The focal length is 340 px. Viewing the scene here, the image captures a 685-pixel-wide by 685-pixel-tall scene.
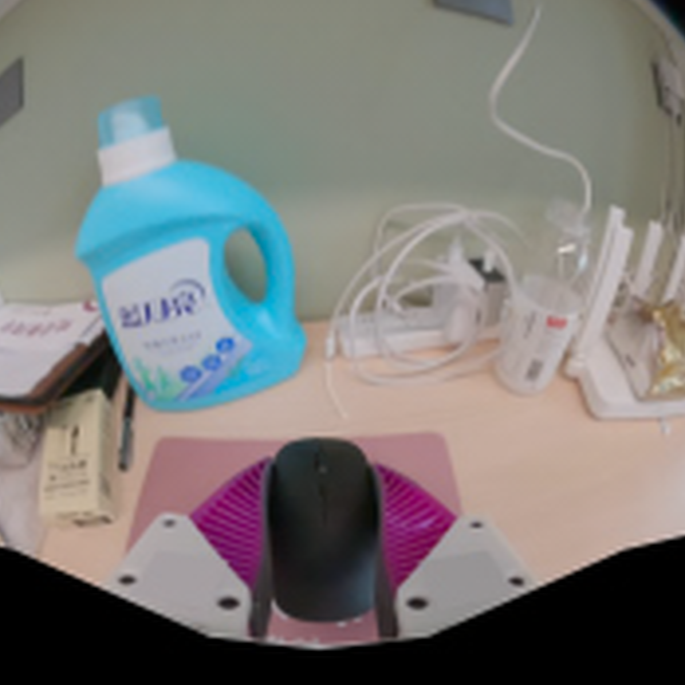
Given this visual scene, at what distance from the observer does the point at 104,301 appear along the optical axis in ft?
0.727

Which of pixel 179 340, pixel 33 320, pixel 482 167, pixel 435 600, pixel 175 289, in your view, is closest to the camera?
pixel 435 600

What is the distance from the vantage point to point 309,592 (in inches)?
4.30

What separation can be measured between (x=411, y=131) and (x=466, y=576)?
336mm

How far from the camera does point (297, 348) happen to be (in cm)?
33.2

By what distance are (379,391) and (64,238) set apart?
1.367 ft

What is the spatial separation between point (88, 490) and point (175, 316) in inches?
6.57

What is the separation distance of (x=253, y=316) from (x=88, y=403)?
19.8cm

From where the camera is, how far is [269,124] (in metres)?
0.266

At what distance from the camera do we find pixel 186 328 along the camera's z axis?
0.253 meters

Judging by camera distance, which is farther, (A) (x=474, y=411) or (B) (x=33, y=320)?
(B) (x=33, y=320)

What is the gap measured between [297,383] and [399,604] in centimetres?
28.3

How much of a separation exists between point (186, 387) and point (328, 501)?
0.217m

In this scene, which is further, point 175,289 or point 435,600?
point 175,289

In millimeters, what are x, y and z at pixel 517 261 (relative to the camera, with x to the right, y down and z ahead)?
(211, -95, 367)

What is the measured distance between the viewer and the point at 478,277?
0.311 metres

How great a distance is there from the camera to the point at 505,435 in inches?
11.10

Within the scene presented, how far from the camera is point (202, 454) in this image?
27.4cm

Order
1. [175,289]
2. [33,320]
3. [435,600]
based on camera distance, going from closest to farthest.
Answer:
[435,600] < [175,289] < [33,320]

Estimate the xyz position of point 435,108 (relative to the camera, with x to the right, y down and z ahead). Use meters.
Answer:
(0.092, -0.221, 0.263)

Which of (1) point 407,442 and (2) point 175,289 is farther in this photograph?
(1) point 407,442

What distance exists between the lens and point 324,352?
37.3cm

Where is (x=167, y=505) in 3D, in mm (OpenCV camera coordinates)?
(-141, 135, 232)
